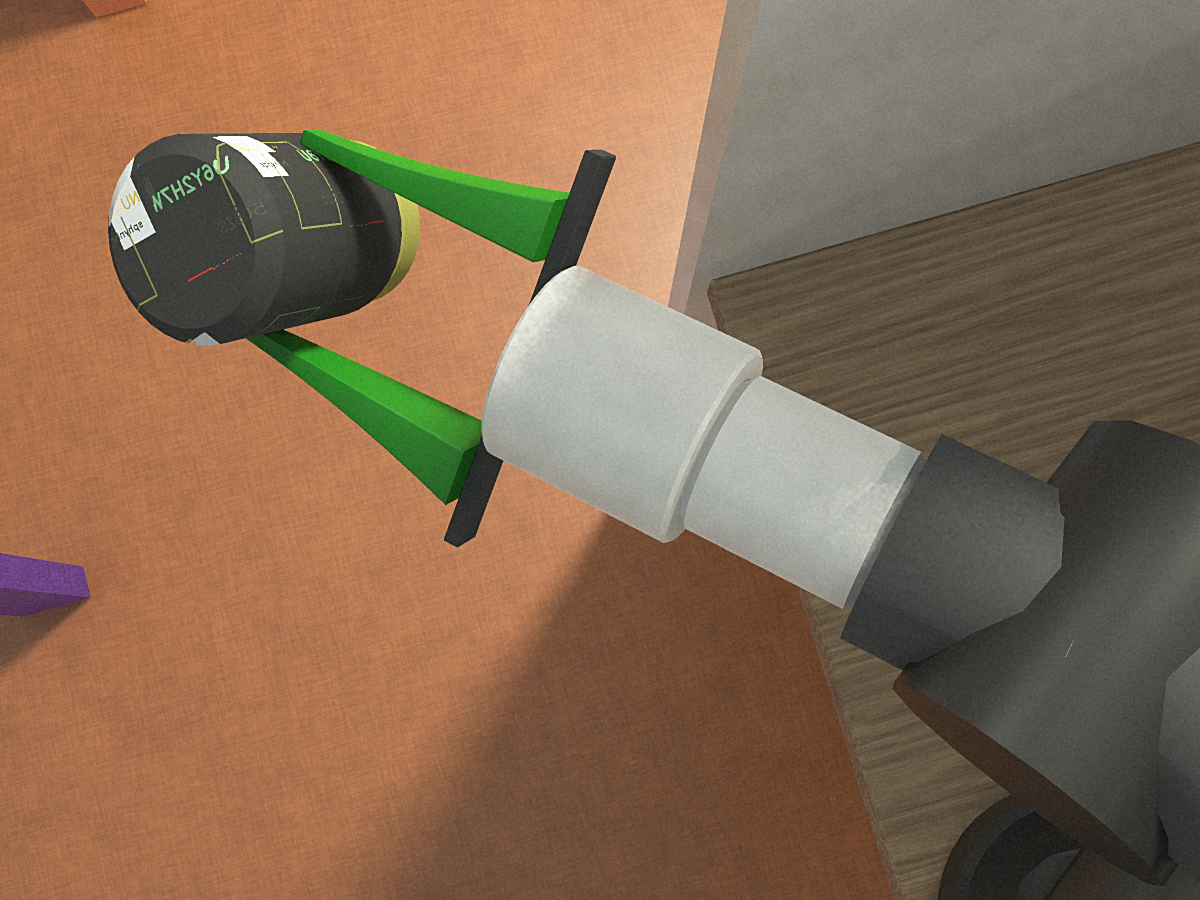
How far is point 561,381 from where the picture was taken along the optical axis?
406 mm

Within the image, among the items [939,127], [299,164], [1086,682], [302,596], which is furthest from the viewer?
[302,596]

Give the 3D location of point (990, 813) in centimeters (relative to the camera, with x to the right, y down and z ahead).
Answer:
(17.7, 16.4, 63.7)

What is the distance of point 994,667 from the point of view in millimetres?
366

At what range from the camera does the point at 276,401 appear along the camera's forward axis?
4.899 ft

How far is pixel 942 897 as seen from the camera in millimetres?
634

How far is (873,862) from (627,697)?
0.30 meters

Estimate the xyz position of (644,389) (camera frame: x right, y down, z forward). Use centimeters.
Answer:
(1.3, -1.7, 40.0)

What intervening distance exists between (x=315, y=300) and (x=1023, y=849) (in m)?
0.39

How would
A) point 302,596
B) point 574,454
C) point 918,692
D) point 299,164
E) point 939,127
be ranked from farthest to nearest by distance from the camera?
point 302,596
point 939,127
point 299,164
point 574,454
point 918,692

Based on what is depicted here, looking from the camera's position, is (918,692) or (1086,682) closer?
(1086,682)

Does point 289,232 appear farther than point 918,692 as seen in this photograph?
Yes

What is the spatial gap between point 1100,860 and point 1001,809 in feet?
0.32

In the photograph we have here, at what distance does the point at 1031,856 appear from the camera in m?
0.61

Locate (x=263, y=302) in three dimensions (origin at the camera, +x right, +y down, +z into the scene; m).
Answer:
(-0.100, -0.044, 0.420)

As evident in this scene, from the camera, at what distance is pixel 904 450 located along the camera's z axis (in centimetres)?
40.3

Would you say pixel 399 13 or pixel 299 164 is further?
pixel 399 13

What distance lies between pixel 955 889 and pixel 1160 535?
30.7cm

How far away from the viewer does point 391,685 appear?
145.1 centimetres

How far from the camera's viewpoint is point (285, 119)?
5.044ft

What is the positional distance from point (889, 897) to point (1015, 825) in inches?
33.92

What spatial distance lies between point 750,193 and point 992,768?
255mm

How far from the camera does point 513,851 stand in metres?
1.43
